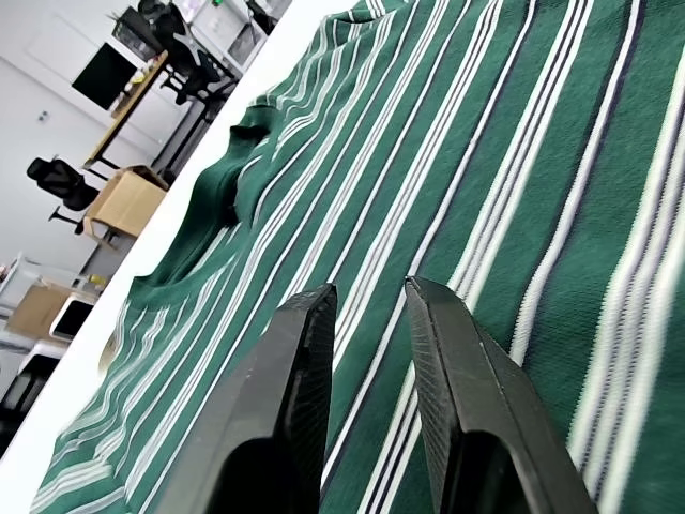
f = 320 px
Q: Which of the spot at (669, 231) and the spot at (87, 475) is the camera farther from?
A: The spot at (87, 475).
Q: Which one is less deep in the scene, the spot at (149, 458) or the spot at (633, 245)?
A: The spot at (633, 245).
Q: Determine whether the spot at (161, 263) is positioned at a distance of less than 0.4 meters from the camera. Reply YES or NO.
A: YES.
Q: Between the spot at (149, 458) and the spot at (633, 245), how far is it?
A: Approximately 0.26 meters.
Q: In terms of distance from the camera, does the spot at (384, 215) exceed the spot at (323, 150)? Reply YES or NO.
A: NO.
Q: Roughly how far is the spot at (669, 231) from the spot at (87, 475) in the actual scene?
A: Approximately 0.34 meters.
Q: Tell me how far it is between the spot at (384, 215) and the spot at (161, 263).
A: Approximately 0.27 meters.
